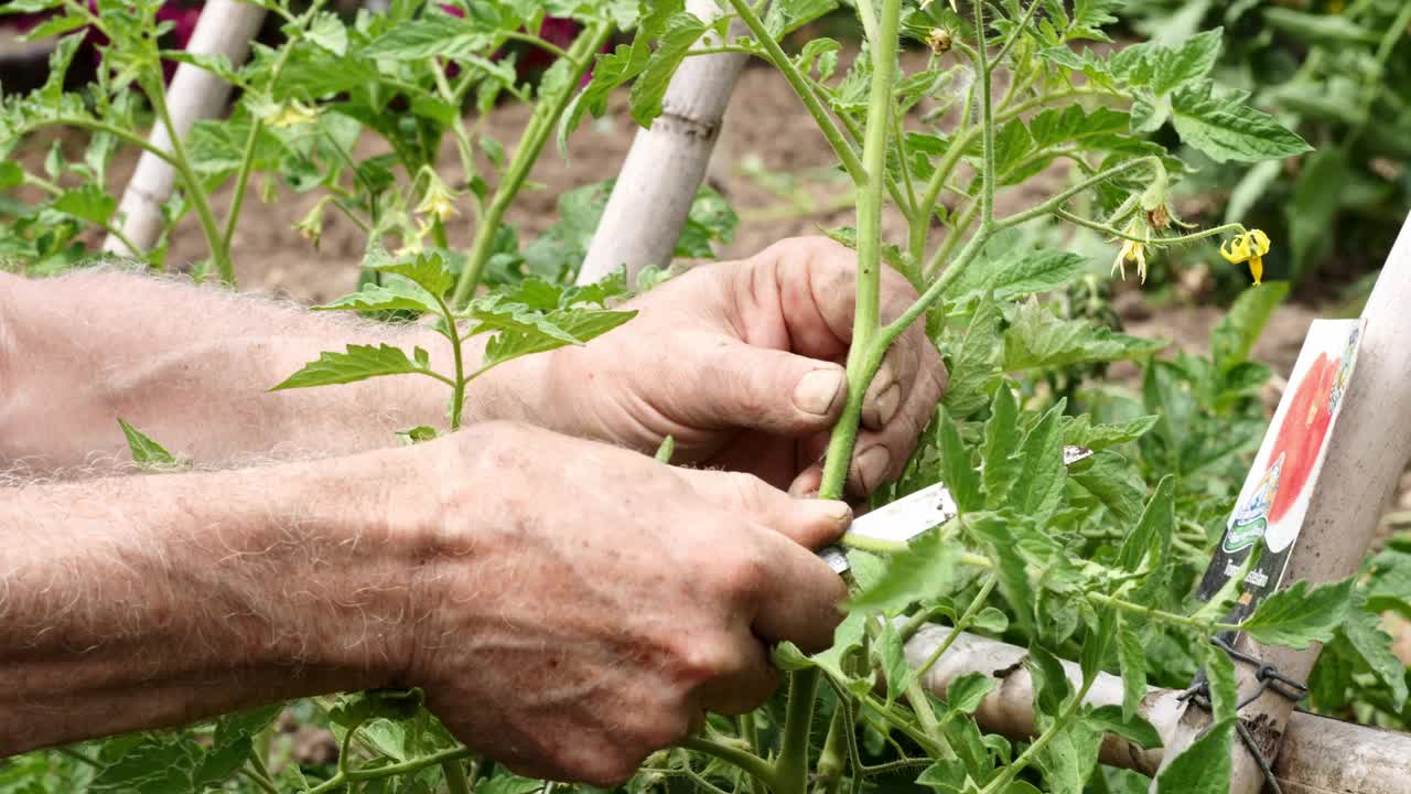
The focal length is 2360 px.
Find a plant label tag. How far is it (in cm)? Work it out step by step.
Location: (1284, 467)
Edge pixels: (1228, 622), (1344, 320)
Apparent size = √((1344 - 1228)² + (622 - 320)²) = 324 px
Physical size ≈ 10.5 cm
Distance = focal length · physical size / apparent size = 2360 · 10.5 / 324 = 76.5 cm
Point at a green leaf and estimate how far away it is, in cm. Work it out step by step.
Location: (356, 366)
Edge pixels: (270, 390), (427, 355)
Apparent size = √((427 - 270)² + (390 - 355)²) = 161 px
Physical size ≈ 5.0 cm
Distance = focal length · physical size / apparent size = 2360 · 5.0 / 161 = 73.3 cm
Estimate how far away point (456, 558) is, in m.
0.740
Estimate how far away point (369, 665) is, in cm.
74.2
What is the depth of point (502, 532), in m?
0.736
